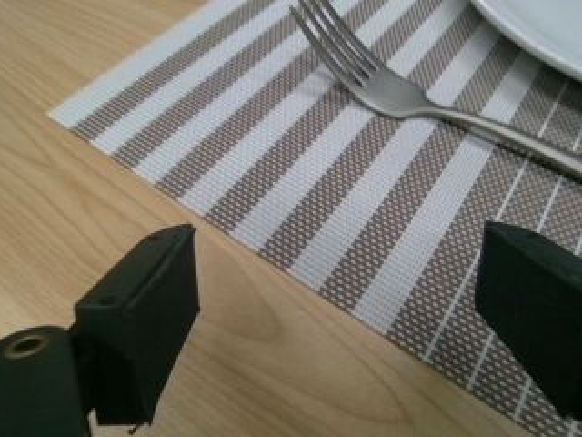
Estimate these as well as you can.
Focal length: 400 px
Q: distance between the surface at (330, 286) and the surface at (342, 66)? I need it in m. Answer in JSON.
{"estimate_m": 0.094}
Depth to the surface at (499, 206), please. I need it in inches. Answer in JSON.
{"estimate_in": 5.2}
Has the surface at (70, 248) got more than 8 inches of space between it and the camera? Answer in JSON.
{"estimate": false}
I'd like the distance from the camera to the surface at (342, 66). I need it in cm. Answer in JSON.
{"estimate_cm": 16.2}
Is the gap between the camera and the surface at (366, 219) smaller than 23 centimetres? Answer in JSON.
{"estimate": true}
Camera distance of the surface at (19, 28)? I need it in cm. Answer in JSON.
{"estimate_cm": 18.8}
